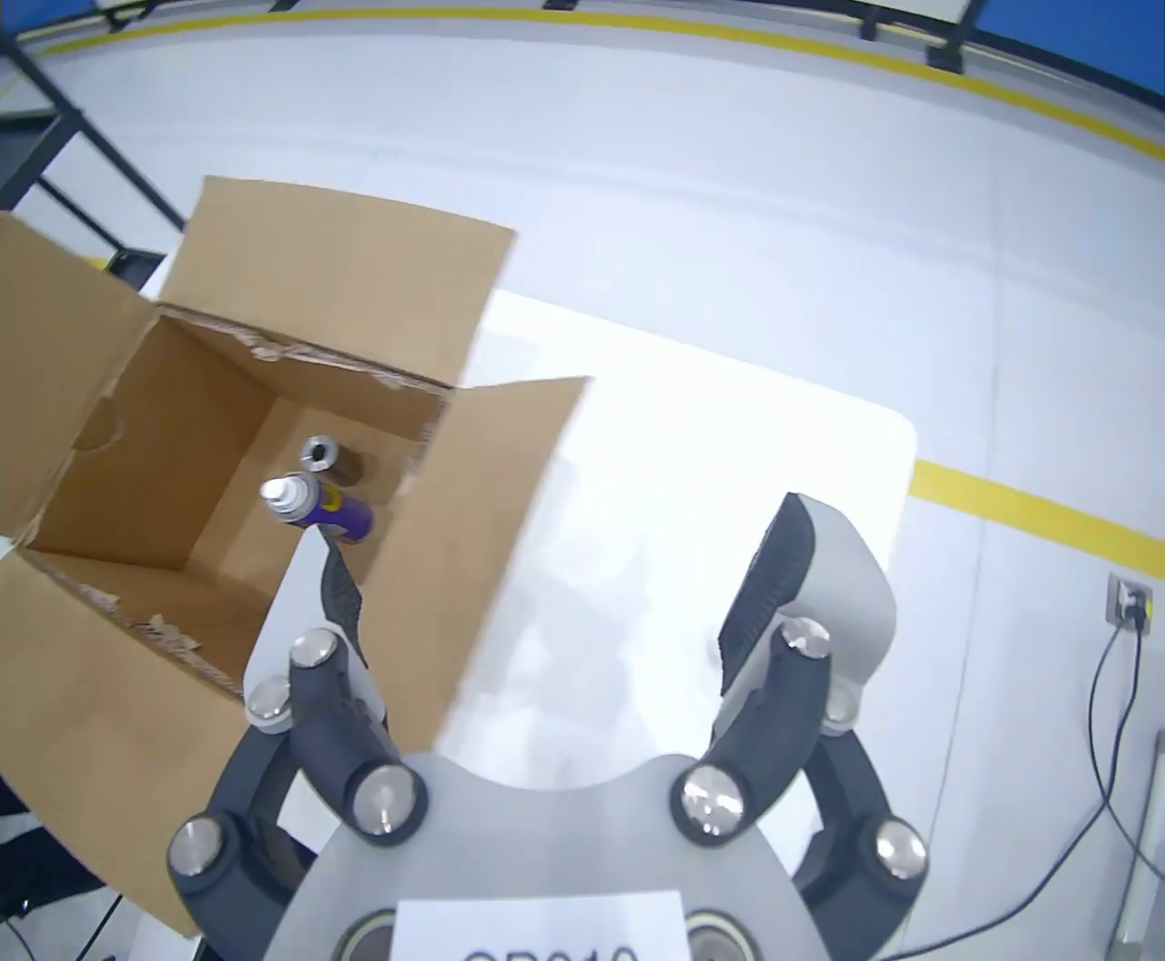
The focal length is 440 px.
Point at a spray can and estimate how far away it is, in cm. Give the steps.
Position in the image: (297, 499)
Opposite edges: (260, 486), (372, 521)
Span in pixels = √((372 - 260)² + (521 - 486)²) = 117 px
Physical span ≈ 10.3 cm
Distance from the camera = focal length · physical span / span in pixels = 440 · 10.3 / 117 = 38.7 cm
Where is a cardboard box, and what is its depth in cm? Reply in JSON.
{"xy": [305, 311], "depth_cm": 32.5}
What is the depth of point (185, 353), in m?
0.400
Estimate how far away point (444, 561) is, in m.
0.262
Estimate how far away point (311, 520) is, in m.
0.374
